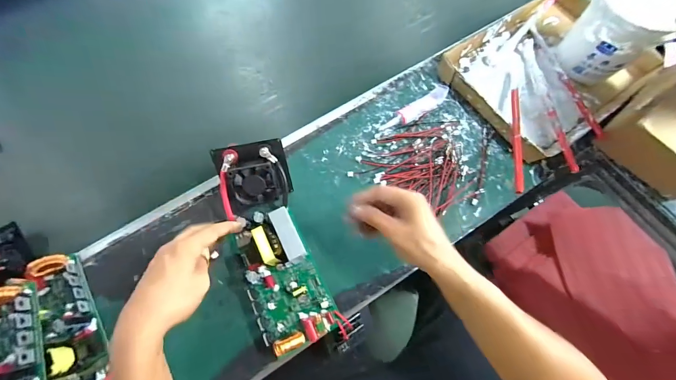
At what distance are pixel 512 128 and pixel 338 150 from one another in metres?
0.268

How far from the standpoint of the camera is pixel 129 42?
74.7cm

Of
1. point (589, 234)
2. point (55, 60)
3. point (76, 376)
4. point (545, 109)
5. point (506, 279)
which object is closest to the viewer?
point (76, 376)

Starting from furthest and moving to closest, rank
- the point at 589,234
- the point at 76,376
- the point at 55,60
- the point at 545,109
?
the point at 589,234, the point at 55,60, the point at 545,109, the point at 76,376

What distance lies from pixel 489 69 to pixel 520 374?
1.572 feet

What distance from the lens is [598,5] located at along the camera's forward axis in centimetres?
45.7

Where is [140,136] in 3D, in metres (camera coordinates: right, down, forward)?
(-0.520, -0.140, 0.772)

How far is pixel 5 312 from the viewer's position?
34.7 cm

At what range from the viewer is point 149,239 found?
433 mm

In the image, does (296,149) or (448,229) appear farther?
(296,149)

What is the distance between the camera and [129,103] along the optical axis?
0.753 m

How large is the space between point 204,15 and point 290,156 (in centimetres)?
67.6

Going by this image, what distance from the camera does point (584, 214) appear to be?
83.3 centimetres

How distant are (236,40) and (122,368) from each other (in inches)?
38.15

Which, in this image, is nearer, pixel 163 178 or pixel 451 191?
pixel 451 191

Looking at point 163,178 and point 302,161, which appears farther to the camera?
point 163,178

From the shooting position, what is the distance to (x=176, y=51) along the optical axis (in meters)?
0.839

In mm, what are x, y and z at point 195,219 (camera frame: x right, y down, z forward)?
(-220, 45, 453)

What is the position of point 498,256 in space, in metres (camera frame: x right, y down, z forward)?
(0.547, 0.228, 1.002)

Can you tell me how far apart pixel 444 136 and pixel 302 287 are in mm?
319

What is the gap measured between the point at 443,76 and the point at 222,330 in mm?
533

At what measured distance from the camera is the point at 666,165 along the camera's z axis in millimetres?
407

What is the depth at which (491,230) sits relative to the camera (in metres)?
1.118
